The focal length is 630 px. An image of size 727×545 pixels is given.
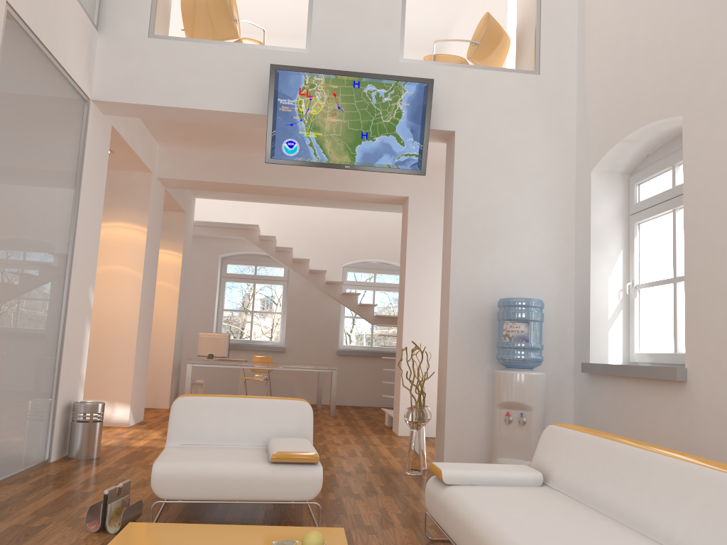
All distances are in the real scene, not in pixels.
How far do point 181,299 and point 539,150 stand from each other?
246 inches

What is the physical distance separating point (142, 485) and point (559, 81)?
4.85 meters

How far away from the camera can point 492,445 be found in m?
5.09

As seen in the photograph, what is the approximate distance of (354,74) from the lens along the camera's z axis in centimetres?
531

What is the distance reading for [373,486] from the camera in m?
4.70

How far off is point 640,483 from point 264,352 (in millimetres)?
9489

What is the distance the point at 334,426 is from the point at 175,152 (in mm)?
4064

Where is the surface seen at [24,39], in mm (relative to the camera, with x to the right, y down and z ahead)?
(-2213, -1522, 4110)

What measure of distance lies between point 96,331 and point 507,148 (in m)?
5.00

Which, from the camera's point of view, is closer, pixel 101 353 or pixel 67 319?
pixel 67 319

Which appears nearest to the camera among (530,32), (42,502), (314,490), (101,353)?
(314,490)

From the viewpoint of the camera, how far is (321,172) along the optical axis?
7.97 metres

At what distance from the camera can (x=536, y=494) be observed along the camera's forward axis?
2988 mm

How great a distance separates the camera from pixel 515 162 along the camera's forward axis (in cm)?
564

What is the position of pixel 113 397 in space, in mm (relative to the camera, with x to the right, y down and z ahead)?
(-2865, 1434, 7207)

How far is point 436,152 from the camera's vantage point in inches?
296

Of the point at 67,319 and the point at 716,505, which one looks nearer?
the point at 716,505

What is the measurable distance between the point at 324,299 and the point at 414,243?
161 inches

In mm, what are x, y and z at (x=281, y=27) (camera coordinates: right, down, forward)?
(-730, -2184, 5605)

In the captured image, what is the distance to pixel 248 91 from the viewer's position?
5482 mm

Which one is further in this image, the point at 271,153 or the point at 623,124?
the point at 271,153

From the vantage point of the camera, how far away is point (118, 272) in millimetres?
7381

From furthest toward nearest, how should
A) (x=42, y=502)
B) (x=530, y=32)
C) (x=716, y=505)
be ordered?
1. (x=530, y=32)
2. (x=42, y=502)
3. (x=716, y=505)
